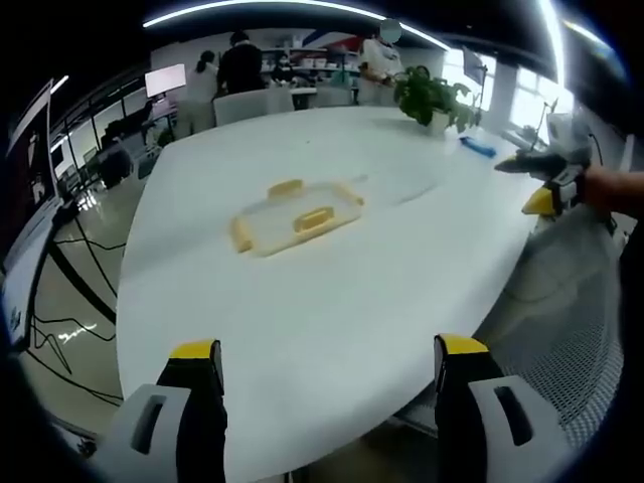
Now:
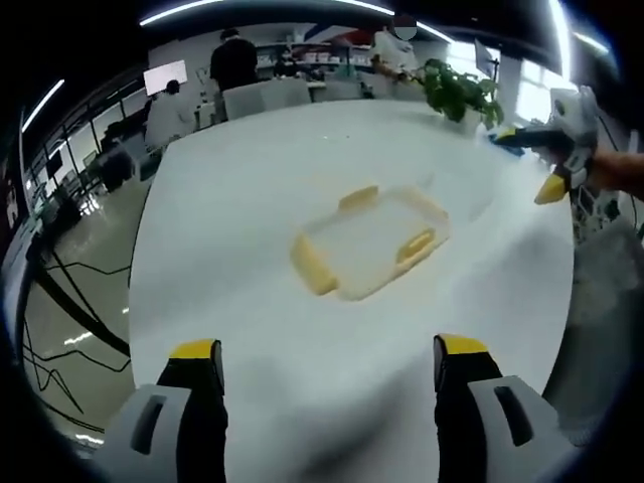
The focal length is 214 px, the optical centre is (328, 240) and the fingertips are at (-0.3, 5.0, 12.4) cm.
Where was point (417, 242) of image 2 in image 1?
[312, 216]
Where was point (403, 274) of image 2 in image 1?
[305, 241]
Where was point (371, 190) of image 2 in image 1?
[296, 183]
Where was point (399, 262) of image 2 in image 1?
[298, 231]
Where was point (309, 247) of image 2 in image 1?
[240, 222]
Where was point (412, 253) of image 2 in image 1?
[311, 225]
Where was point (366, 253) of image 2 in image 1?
[280, 227]
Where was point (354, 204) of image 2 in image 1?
[283, 194]
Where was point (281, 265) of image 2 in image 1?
[221, 234]
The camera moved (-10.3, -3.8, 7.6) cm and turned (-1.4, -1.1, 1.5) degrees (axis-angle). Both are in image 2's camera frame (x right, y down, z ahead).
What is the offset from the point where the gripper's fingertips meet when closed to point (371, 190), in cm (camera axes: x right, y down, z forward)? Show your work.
In image 1: (296, 183)
Lens distortion: small
Without the rotation = (296, 183) rotated by (1.4, 1.1, -1.5) degrees = (298, 178)
Shift in x = 298 - 371 = -73 px
Pixels from centre = 298 - 328 = -30 px
Depth = (focal length * move right - pixels from centre * move ahead) / shift = (214 * (-10.3) - (-30) * 7.6) / (-73) = (-2204.2 - (-228)) / (-73) = -1976.2 / (-73) = 27.1 cm
Right of the camera ~ 5.7 cm
Down from the camera ~ -6.5 cm
From the fingertips = (right, down, depth) - fingertips = (5.7, -6.5, 27.1) - (-0.3, 5.0, 12.4) = (6.0, -11.5, 14.7) cm
Between the fingers? no
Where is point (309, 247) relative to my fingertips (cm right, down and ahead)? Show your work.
In image 1: (240, 222)
Lens distortion: too large to triangulate
Depth ~ 22.3 cm
Right of the camera = (x - centre x) * depth / focal length = (309 - 328) * 22.3 / 214 = -2.0 cm
Down from the camera = (y - centre y) * depth / focal length = (247 - 240) * 22.3 / 214 = 0.7 cm
From the fingertips = (right, down, depth) - fingertips = (-2.0, 0.7, 22.3) - (-0.3, 5.0, 12.4) = (-1.7, -4.3, 9.9) cm
Between the fingers? no
